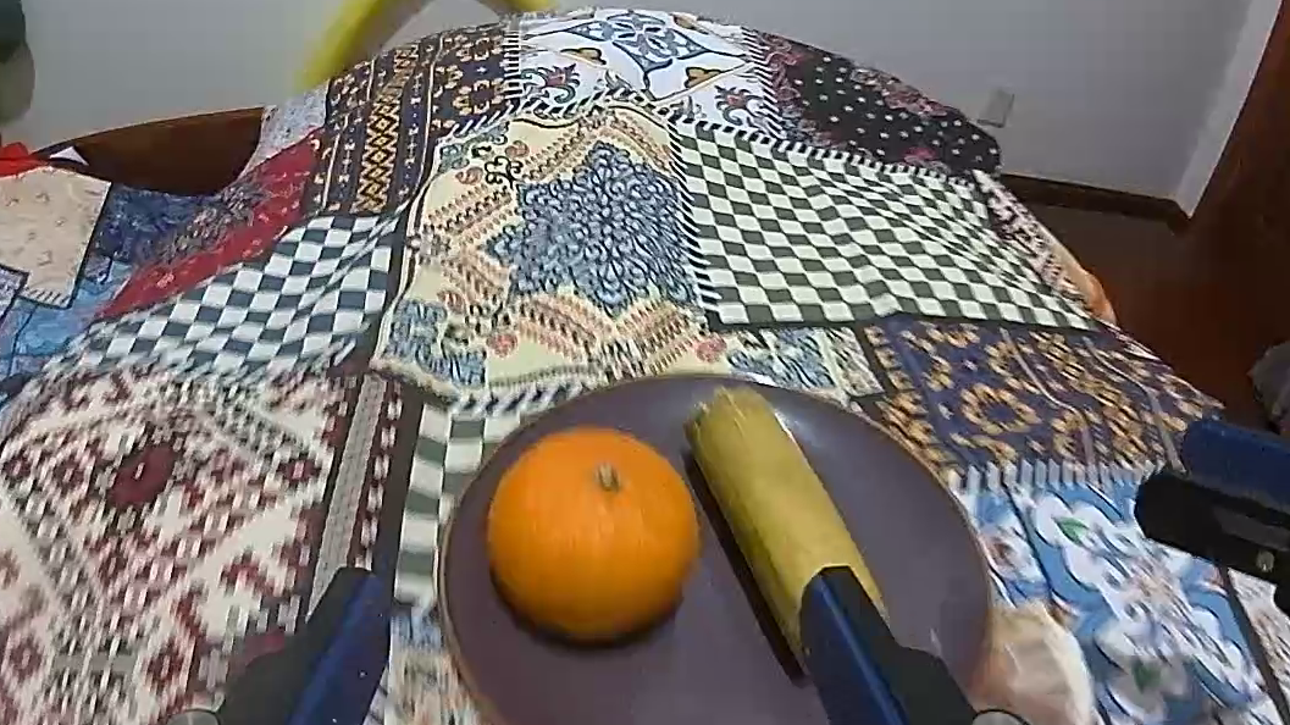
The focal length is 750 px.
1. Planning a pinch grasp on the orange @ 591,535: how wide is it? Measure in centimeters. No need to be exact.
6 centimeters
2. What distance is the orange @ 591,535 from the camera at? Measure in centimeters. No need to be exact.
The camera is 21 centimeters from the orange @ 591,535.
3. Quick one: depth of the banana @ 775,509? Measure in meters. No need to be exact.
About 0.24 meters from the camera.
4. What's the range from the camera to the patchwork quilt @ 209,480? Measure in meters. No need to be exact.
Looks like 0.25 meters.
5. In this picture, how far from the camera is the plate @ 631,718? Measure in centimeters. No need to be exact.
About 21 centimeters from the camera.
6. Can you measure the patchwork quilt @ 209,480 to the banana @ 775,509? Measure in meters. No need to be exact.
Best guess: 0.20 meters.
